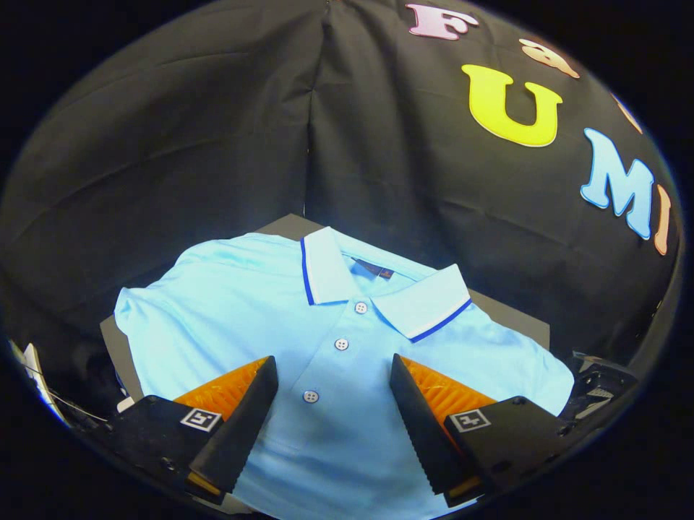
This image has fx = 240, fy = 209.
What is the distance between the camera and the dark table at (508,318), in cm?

around 20.1 cm

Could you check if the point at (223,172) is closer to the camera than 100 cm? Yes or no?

yes

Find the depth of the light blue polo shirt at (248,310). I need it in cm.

around 17.8 cm

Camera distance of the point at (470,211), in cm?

around 64.2 cm

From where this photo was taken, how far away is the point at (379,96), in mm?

around 544 mm

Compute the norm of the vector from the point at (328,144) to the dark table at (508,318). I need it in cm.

around 71.1 cm

